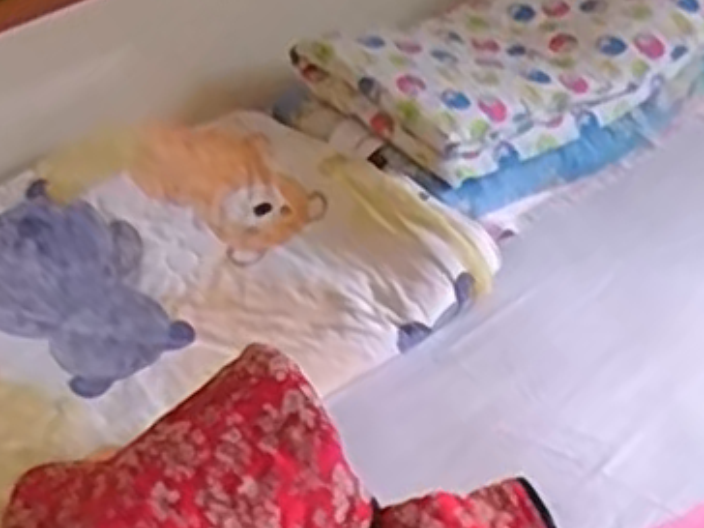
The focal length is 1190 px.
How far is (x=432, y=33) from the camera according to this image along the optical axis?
5.440 ft

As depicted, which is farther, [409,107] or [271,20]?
[271,20]

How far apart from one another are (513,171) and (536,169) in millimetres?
35

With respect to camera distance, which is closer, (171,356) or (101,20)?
(171,356)

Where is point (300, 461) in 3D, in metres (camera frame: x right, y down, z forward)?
(-0.044, 0.169, 1.011)

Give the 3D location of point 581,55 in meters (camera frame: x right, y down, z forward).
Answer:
(0.302, -0.275, 1.585)

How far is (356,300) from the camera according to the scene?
1306 millimetres

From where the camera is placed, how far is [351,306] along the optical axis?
1303 mm

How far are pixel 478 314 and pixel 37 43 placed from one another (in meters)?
0.655

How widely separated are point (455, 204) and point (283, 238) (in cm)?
20.7

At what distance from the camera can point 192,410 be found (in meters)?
1.062

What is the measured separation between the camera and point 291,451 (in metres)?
1.020

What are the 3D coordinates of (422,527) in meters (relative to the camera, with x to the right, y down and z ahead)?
(0.060, 0.225, 1.010)

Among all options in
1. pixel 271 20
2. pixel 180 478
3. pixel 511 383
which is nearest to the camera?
pixel 180 478

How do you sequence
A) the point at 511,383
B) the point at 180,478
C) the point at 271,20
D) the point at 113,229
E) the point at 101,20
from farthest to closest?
the point at 271,20 → the point at 101,20 → the point at 113,229 → the point at 511,383 → the point at 180,478

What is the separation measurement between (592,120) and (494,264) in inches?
11.16

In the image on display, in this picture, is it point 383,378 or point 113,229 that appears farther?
point 113,229

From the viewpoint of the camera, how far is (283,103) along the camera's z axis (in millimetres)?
1605

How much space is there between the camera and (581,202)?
1.513 metres

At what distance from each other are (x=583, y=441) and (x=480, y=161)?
401 mm

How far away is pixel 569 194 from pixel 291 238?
0.390m

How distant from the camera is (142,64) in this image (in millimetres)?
1692

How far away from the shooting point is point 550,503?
109.4cm
